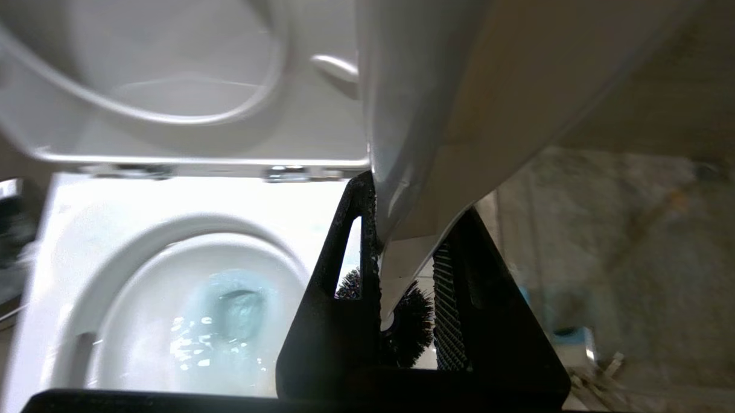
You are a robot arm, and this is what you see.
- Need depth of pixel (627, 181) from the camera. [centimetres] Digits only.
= 100.1
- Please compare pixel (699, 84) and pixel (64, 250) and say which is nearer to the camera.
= pixel (64, 250)
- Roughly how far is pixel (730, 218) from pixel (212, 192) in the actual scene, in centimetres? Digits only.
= 120.5
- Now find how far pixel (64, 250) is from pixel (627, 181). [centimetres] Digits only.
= 117.6
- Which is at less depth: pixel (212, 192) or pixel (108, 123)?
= pixel (108, 123)
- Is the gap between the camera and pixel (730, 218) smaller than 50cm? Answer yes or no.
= No.
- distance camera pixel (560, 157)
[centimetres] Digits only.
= 102.0
